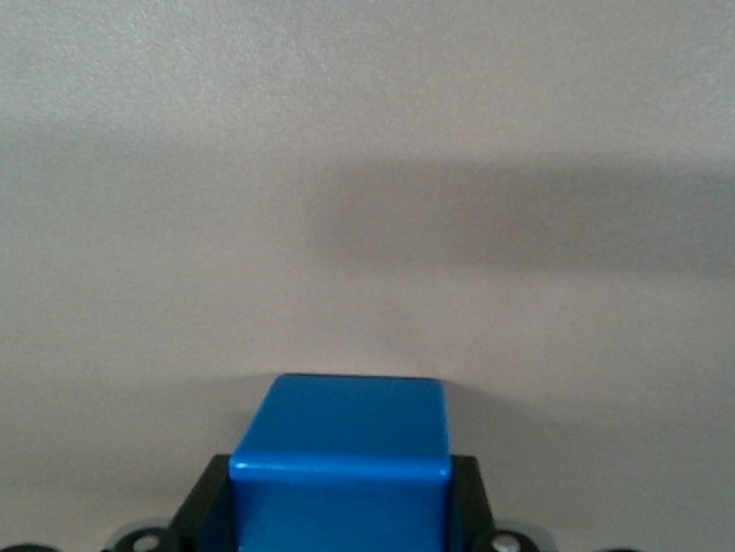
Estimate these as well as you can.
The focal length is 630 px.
Distance from the spot at pixel (647,485) to the blue block seen at (340,528)? I need it in inches. 3.8 inches.
distance camera the blue block seen at (340,528)
I need it in inches. 5.6 inches.
The spot at pixel (255,452) and the spot at pixel (605,518): which of them is farther from the lens? The spot at pixel (605,518).
Q: distance between the spot at pixel (210,178) and the spot at pixel (605,518)? I need it in inches. 6.0 inches.
How distant is the spot at pixel (147,60) from the spot at pixel (7,331)? I need it in inches. 3.5 inches.
Estimate the distance between the camera and the spot at pixel (147,60). I need it in inches. 6.4 inches.
i need the depth for the spot at pixel (79,441)
I need it in inches. 7.5 inches.
distance from camera to the spot at pixel (7,331)? I need it in inches. 7.3 inches.
